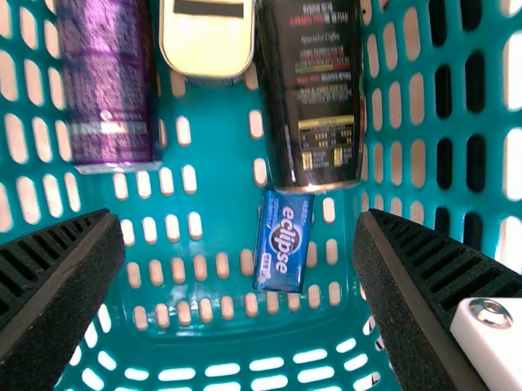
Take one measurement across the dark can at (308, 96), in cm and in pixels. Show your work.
True size ≈ 5.8 cm
Edges: (264, 96), (360, 96)
Apparent size = 360 - 264 = 96 px
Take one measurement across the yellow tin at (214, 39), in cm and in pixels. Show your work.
True size ≈ 5.8 cm
Edges: (159, 39), (254, 39)
Apparent size = 254 - 159 = 95 px
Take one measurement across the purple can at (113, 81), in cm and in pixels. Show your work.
True size ≈ 5.3 cm
Edges: (64, 85), (154, 78)
Apparent size = √((154 - 64)² + (85 - 78)²) = 90 px
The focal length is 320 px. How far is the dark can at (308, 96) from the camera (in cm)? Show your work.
Depth = focal length · true size / apparent size = 320 · 5.8 / 96 = 19.3 cm
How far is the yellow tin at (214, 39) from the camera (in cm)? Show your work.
Depth = focal length · true size / apparent size = 320 · 5.8 / 95 = 19.5 cm
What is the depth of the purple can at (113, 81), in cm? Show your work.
Depth = focal length · true size / apparent size = 320 · 5.3 / 90 = 18.8 cm
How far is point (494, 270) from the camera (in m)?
0.078
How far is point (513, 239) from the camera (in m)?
0.127
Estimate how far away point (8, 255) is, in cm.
8.5
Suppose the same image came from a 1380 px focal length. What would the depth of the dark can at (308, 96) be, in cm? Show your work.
Depth = focal length · true size / apparent size = 1380 · 5.8 / 96 = 83.4 cm
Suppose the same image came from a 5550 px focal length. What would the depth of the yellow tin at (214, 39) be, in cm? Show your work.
Depth = focal length · true size / apparent size = 5550 · 5.8 / 95 = 338.8 cm
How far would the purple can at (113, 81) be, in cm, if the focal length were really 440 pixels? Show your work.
Depth = focal length · true size / apparent size = 440 · 5.3 / 90 = 25.9 cm
